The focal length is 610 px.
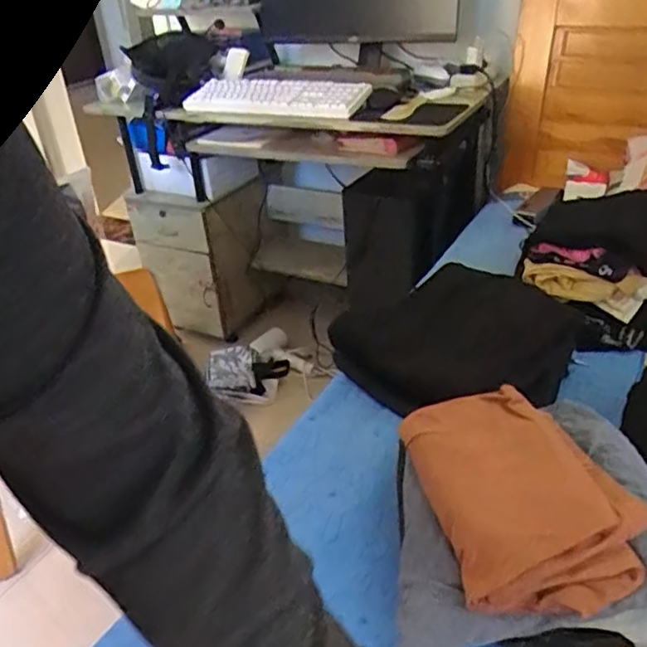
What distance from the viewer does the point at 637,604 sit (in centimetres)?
52.2

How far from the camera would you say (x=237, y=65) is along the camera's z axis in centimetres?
160.3

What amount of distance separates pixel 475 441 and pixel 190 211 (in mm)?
1277

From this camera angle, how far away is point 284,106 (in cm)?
138.7

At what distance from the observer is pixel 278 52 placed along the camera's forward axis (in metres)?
1.903

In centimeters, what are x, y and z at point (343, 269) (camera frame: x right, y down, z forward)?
(5.4, -14.4, 163.0)

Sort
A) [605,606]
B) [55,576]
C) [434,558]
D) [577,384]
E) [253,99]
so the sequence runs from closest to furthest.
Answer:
1. [605,606]
2. [434,558]
3. [577,384]
4. [55,576]
5. [253,99]

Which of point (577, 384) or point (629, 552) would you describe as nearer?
point (629, 552)

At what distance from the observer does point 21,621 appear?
4.111 ft

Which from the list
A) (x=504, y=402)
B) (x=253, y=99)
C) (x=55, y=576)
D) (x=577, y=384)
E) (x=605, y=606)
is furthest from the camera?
(x=253, y=99)

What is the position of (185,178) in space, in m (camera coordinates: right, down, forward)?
(-0.377, -0.395, 1.674)

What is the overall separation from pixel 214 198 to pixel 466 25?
0.771 metres

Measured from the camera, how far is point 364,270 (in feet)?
5.088

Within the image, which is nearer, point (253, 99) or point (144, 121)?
point (253, 99)

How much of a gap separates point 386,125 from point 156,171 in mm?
719

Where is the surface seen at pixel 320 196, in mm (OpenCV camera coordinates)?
(-9, -387, 1867)

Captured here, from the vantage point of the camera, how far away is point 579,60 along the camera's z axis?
55.82 inches

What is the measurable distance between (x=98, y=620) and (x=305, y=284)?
3.244 ft

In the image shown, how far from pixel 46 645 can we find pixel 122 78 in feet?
4.384

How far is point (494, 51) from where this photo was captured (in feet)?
4.584

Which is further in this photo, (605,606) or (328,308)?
(328,308)

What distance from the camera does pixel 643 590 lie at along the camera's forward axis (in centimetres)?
52.2

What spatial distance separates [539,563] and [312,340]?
1.274m
